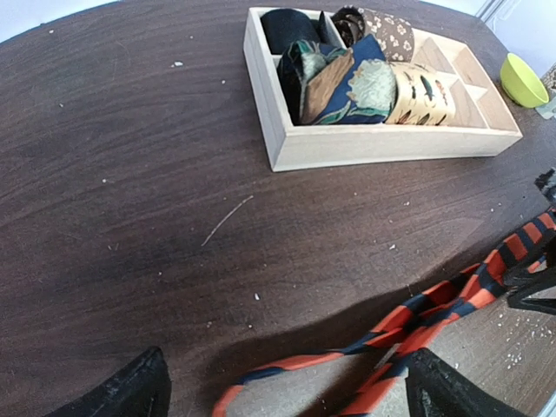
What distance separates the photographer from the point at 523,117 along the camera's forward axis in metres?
0.386

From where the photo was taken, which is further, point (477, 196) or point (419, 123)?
point (477, 196)

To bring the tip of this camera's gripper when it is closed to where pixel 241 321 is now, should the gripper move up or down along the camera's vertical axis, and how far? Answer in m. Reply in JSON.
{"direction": "down", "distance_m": 0.020}

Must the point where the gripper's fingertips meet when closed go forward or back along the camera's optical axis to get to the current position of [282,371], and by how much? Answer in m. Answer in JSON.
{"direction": "forward", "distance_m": 0.091}

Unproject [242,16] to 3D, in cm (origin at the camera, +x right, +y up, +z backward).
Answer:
(-5.4, 25.1, -30.4)

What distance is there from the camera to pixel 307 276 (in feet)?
0.706

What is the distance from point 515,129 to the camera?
10.80 inches

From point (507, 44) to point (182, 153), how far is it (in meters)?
0.837

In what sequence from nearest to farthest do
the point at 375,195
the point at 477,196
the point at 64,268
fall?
1. the point at 64,268
2. the point at 375,195
3. the point at 477,196

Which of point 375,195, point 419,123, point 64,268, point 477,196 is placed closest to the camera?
point 64,268

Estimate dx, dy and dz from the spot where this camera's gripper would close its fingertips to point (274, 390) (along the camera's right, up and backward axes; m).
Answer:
(-0.009, -0.070, -0.089)

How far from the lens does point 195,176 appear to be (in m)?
0.223

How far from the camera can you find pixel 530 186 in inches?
12.74

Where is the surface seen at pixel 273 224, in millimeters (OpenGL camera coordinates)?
(-10, -6, -223)

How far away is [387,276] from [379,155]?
0.352ft

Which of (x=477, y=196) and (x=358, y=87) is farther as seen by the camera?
(x=477, y=196)

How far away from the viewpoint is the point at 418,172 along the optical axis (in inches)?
10.78

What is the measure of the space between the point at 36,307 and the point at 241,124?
230mm

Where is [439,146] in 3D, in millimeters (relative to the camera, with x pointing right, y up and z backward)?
(151, 70, -256)

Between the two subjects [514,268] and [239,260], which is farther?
[514,268]

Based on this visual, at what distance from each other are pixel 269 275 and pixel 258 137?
11.8 centimetres

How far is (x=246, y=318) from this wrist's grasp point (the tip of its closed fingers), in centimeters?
10.8

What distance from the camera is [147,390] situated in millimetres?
76

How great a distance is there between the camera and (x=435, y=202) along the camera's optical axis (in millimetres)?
266

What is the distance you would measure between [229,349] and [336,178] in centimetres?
16.3

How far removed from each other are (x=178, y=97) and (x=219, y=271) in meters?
0.163

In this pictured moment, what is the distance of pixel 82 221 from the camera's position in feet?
0.624
